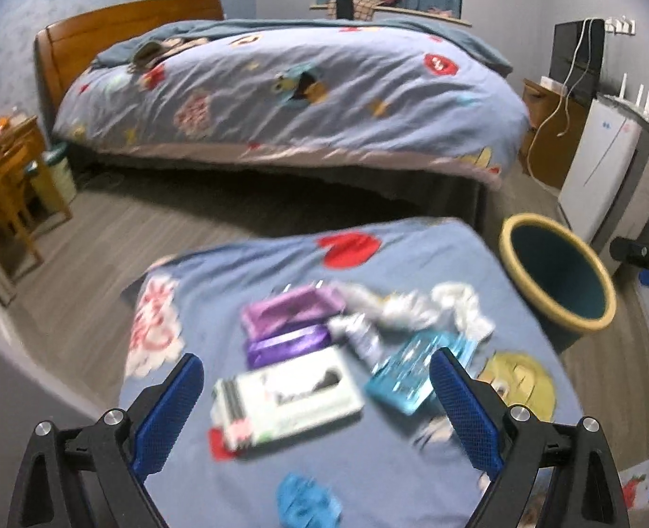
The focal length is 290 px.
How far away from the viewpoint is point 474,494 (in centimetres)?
18.1

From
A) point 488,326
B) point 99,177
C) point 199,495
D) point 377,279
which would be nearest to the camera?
point 199,495

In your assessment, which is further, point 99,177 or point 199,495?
point 99,177

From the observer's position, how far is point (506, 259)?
373mm

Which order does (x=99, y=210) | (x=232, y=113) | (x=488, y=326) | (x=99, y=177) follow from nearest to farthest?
(x=488, y=326) → (x=232, y=113) → (x=99, y=210) → (x=99, y=177)

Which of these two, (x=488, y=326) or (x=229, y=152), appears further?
(x=229, y=152)

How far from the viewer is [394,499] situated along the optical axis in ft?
0.622

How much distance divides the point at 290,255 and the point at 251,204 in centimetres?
56.7

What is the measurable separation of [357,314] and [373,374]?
0.068 meters

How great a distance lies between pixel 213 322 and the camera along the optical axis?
0.317 meters

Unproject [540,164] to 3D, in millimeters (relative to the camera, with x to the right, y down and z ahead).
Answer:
(1117, -522, 1137)

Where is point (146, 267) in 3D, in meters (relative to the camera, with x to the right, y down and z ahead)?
(-0.494, 0.006, 0.702)

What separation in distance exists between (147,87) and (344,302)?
3.245 feet

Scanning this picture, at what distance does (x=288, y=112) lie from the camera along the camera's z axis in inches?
24.12

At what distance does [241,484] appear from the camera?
194mm

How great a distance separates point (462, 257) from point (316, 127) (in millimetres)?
418

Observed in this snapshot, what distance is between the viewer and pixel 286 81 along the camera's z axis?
0.585 metres

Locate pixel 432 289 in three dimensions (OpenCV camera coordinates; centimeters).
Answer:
(14.2, 3.3, 36.4)

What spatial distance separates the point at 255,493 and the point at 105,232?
3.290 feet

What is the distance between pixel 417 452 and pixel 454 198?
0.525 meters

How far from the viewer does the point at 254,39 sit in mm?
640

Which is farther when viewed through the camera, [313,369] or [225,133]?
[225,133]

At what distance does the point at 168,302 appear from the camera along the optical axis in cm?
32.2
